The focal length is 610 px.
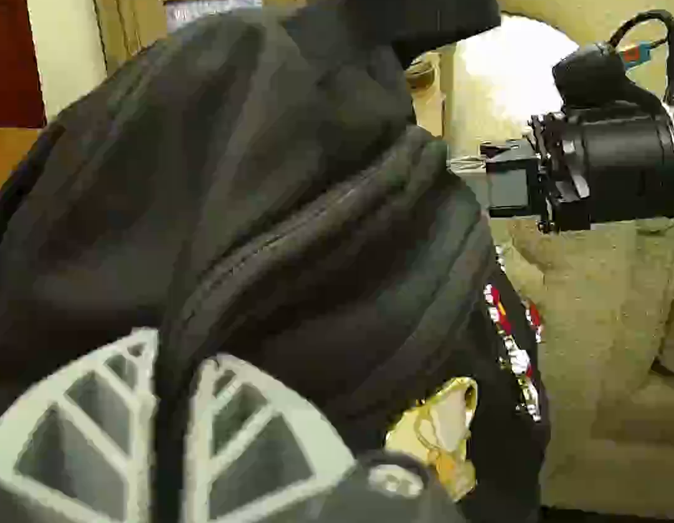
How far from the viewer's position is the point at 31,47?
1.82 meters

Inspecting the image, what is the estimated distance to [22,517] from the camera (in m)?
0.07

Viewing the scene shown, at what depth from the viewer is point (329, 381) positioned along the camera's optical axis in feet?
0.47

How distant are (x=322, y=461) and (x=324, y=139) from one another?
0.08 metres

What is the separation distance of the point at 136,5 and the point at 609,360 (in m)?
0.78

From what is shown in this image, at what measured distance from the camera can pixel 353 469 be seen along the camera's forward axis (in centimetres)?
8.4

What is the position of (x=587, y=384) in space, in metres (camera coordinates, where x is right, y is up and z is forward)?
(0.322, -0.157, 0.843)

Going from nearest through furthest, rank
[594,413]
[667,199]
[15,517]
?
[15,517] < [667,199] < [594,413]

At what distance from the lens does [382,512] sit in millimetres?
77

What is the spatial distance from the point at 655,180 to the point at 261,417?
0.37 metres

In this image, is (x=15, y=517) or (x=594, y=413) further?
(x=594, y=413)

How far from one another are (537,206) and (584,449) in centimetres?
59.9

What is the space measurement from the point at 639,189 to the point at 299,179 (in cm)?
32.2

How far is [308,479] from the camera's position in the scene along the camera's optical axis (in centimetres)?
8.1

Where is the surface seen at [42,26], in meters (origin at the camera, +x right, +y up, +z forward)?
(-1.293, 1.066, 2.451)

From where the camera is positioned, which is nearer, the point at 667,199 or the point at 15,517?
the point at 15,517

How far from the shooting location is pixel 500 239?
2.503ft

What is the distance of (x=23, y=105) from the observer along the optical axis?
1827mm

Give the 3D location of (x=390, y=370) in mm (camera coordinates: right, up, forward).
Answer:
(13, -25, 149)

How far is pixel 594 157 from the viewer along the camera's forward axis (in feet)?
1.28

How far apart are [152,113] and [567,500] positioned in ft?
3.25

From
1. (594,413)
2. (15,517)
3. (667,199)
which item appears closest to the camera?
(15,517)
